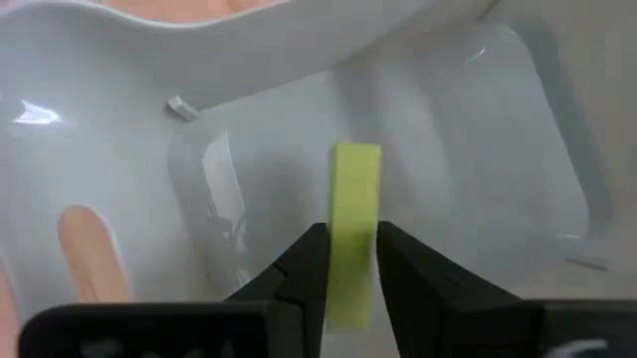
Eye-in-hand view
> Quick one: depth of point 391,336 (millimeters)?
146 millimeters
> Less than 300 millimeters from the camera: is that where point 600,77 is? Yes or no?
Yes
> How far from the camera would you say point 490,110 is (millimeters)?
157 millimeters
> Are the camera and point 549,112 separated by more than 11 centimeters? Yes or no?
Yes
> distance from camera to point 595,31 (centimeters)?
12.7 centimeters
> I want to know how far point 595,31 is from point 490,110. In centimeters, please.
4.7 centimeters
